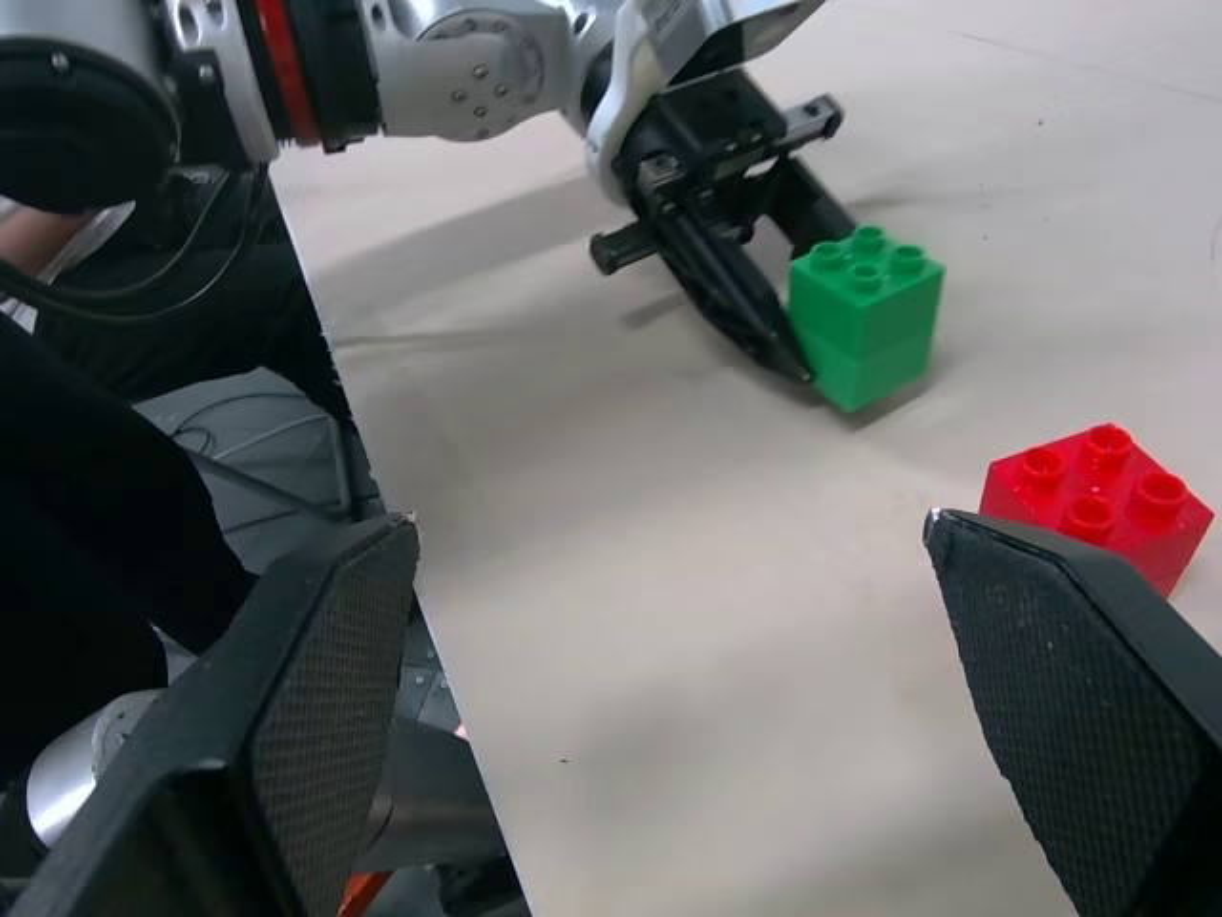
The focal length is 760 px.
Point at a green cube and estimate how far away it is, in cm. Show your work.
Pixel: (863, 291)
Edges: (800, 260), (932, 326)
Span in the image = √((932 − 800)² + (326 − 260)²) = 148 px
Physical span ≈ 4.1 cm
Depth = focal length × physical span / span in the image = 760 × 4.1 / 148 = 21.1 cm
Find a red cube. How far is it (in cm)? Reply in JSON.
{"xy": [1089, 486], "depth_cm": 16.5}
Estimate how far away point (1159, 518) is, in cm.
15.5
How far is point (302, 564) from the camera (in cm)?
7.6
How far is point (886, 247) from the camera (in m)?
0.215
